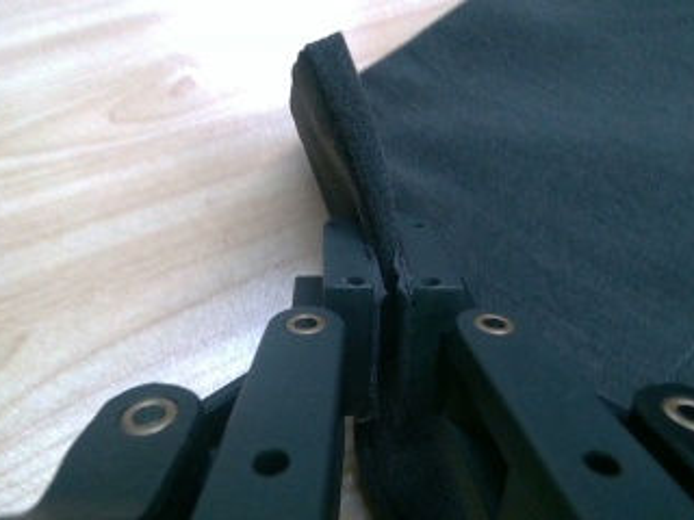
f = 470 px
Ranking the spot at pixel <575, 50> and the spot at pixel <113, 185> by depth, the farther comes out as the spot at pixel <575, 50>.
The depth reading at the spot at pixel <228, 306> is 5 in.
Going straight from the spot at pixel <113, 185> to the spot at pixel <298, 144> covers 2 in.
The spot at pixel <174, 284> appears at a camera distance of 5 in.
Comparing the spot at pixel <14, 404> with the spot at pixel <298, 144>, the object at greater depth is the spot at pixel <298, 144>.
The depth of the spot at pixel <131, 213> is 5 in.
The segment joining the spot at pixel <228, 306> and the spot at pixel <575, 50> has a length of 6 in.
